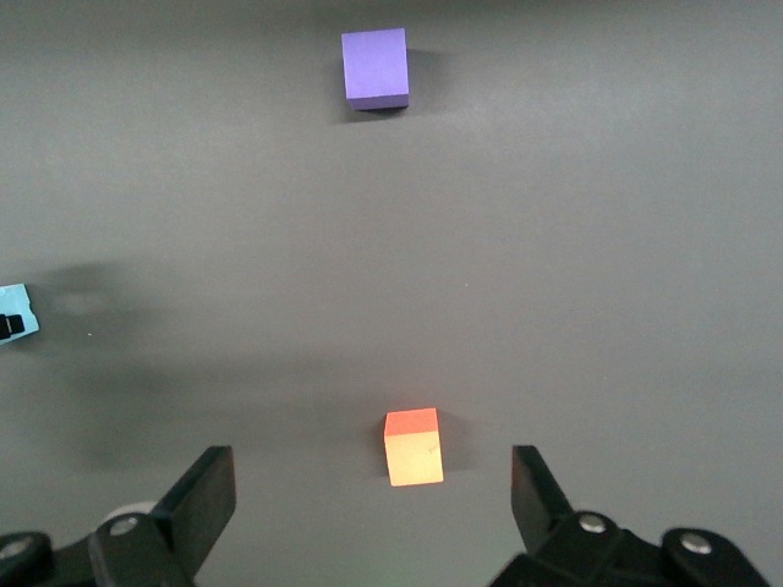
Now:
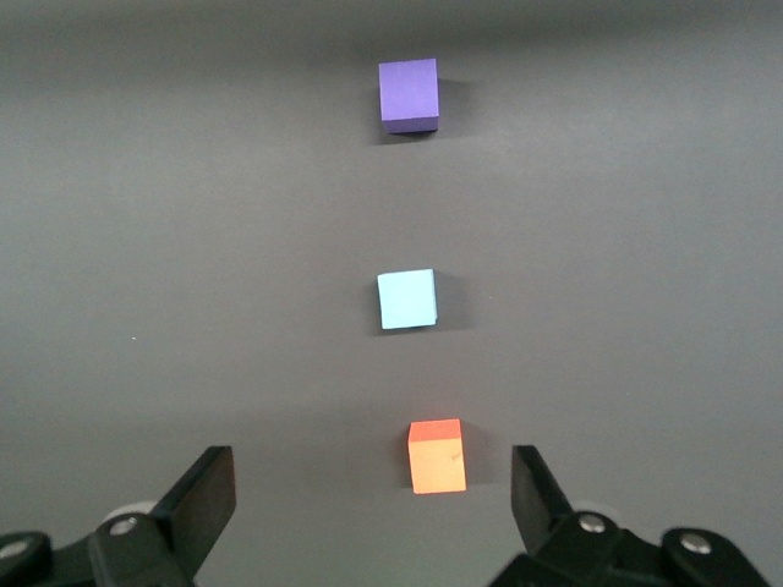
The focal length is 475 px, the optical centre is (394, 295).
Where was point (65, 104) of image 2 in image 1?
out of view
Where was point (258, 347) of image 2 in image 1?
[224, 341]
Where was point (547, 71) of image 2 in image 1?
[526, 40]
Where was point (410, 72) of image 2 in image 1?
[376, 44]
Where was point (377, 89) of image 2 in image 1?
[340, 61]
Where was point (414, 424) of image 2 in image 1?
[390, 415]
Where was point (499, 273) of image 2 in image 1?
[475, 259]
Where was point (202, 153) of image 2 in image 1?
[151, 133]
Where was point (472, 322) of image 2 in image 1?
[448, 310]
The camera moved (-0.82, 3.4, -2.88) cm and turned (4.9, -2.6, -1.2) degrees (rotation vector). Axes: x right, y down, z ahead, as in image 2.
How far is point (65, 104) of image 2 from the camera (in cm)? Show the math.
In image 1: out of view, so can't triangulate
Depth ≈ 59.5 cm
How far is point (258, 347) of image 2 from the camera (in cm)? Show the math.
In image 1: (224, 341)
Lens distortion: small
Without the rotation = (224, 341) rotated by (-4.9, 2.6, 1.2) degrees = (245, 378)
Disparity in y = 378 - 347 = 31 px
Pixels from centre = 378 - 295 = 83 px
Depth = (focal length * move down - pixels from centre * move ahead) / disparity = (475 * 3.4 - 83 * (-2.88)) / 31 = (1615 - (-239.04)) / 31 = 1854.04 / 31 = 59.8 cm
